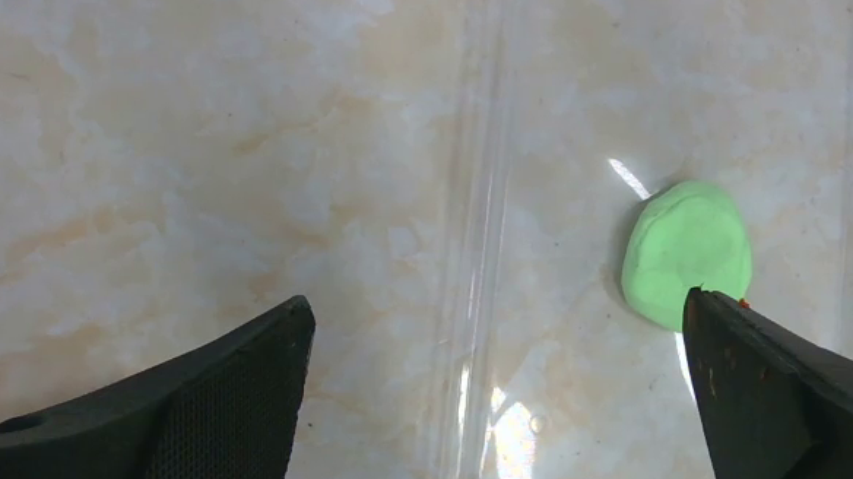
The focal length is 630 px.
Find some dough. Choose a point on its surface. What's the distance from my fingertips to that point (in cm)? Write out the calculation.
Where the fingertips would meet: pixel (507, 308), depth ~ 14.9 cm
Dough: pixel (688, 251), depth ~ 33.2 cm
Ahead = object depth - fingertip depth = 33.2 - 14.9 = 18.3 cm
Right of the fingertips ~ 9.6 cm
Down from the fingertips ~ -0.6 cm
Straight-line distance = sqrt(ahead**2 + right**2 + down**2) = sqrt(18.3**2 + 9.6**2 + (-0.6)**2) = 20.7 cm
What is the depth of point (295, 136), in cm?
32.8
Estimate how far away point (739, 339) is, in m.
0.119
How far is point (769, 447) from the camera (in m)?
0.106
